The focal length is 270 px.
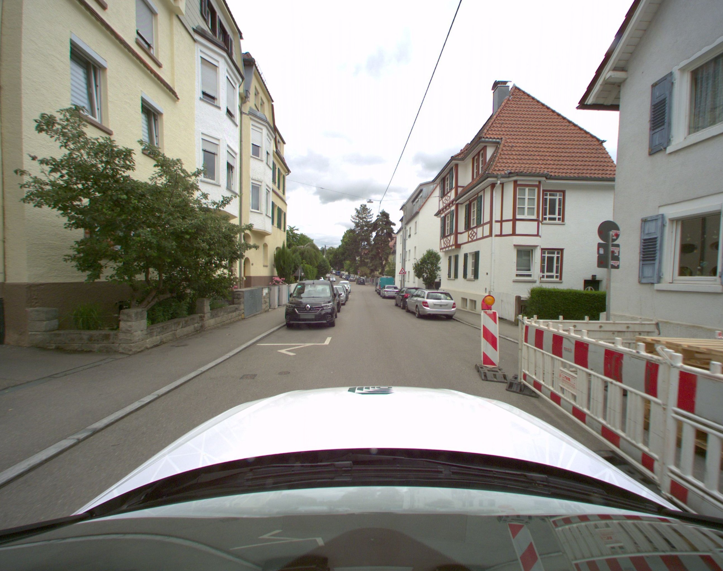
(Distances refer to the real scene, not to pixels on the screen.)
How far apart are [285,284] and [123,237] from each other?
11716 millimetres

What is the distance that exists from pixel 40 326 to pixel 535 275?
1717cm

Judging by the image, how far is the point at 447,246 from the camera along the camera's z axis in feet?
63.9

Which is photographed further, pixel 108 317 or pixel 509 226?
pixel 509 226

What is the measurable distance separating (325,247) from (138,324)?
60.1 metres

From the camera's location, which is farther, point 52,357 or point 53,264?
point 53,264

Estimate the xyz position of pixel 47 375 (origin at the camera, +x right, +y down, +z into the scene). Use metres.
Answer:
(-5.04, 1.43, 4.28)

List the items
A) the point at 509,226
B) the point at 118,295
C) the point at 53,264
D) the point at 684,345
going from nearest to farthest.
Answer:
the point at 684,345 → the point at 53,264 → the point at 118,295 → the point at 509,226

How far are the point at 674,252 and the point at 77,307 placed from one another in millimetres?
13312

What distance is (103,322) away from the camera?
609cm

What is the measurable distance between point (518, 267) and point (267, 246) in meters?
16.2

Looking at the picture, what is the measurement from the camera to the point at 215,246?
22.4 ft

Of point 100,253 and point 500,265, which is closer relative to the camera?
point 100,253

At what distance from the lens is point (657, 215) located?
6077mm

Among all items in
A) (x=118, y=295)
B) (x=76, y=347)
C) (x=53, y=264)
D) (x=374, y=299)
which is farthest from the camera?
(x=374, y=299)

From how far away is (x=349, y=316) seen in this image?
534 inches

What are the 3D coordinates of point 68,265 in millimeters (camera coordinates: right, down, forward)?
(-6815, -428, 6183)

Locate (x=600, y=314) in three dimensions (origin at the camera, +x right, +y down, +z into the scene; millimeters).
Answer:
(6327, 830, 7318)

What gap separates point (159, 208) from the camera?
530 cm

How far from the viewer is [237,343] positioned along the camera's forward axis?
22.7 feet

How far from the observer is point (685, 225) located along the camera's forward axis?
6901mm

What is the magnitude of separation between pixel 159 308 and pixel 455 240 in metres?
16.0

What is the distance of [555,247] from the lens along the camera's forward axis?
13922 millimetres
